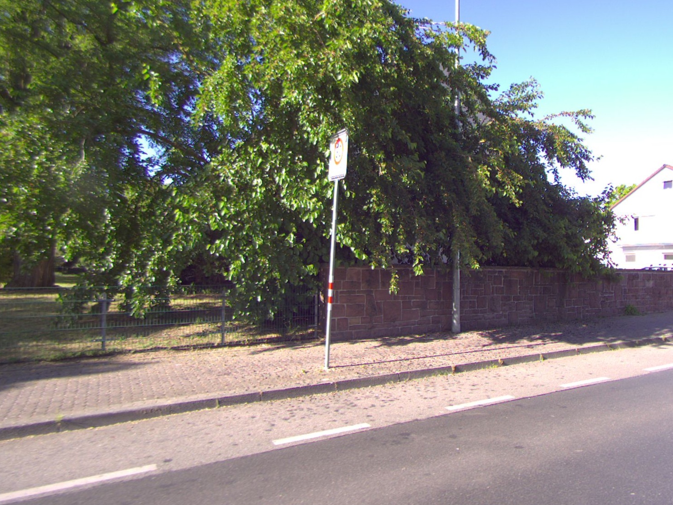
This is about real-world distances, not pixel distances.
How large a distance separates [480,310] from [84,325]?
26.5ft

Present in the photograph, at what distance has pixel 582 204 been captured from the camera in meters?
10.5

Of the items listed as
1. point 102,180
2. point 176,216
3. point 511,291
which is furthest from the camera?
point 511,291

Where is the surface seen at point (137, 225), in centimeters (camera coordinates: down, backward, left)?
(-49, -896, 374)

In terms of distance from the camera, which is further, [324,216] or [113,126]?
[113,126]

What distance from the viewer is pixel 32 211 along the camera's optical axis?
8.08 m

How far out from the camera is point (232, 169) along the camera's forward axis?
8.08 metres

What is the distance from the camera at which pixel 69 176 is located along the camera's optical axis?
730 cm

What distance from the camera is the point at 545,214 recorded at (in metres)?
10.5

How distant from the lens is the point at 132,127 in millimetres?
8968

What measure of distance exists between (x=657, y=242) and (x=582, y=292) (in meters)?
26.8

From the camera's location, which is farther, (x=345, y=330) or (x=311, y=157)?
(x=345, y=330)

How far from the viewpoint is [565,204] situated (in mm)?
11079

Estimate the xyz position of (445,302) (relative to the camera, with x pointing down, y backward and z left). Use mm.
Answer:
(1080, -9956, -2471)

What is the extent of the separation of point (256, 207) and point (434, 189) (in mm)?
3536

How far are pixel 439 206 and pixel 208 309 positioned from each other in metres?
5.10

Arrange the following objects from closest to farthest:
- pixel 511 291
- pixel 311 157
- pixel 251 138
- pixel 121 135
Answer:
pixel 311 157 → pixel 251 138 → pixel 121 135 → pixel 511 291

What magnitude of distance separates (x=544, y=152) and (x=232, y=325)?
25.1 feet

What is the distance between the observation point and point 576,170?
10298 mm

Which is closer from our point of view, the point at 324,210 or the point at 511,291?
the point at 324,210

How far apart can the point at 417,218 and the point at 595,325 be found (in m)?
5.87

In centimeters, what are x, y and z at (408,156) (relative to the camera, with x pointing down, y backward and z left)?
(-166, -800, -130)

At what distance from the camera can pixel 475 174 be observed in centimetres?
747
